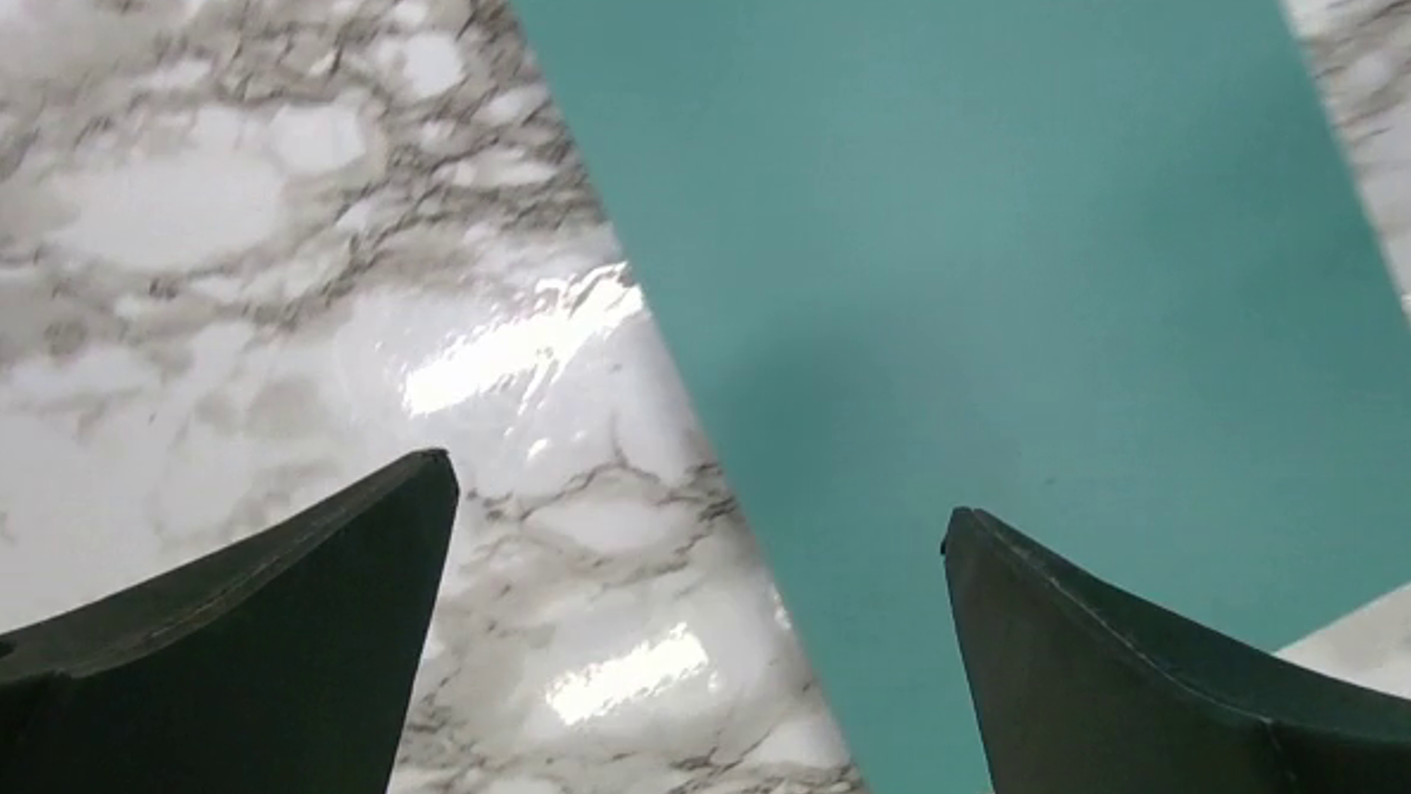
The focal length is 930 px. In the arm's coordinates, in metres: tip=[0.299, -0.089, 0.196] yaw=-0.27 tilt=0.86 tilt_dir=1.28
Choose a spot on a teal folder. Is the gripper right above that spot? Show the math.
Teal folder: at (946, 117)
Going straight down, the gripper lands at: (692, 458)
Gap right in the image ≈ 0.085 m
Gap up in the image ≈ 0.115 m
Image right, in the arm's axes = (cos(yaw), sin(yaw)) = (cos(-0.27), sin(-0.27)) = (0.964, -0.267)
Image up, in the arm's axes = (-sin(yaw), cos(yaw)) = (0.267, 0.964)
Move = gap right × image right + gap up × image up = 0.085 × (0.964, -0.267) + 0.115 × (0.267, 0.964) = (0.113, 0.088) m
Goal = tip + move = (0.299, -0.089) + (0.113, 0.088) = (0.412, -0.001) m
Distance to move = √(0.113² + 0.088²) = 0.143 m
Lined up (within 0.02 m)? 0.143 ≥ 0.02, so no
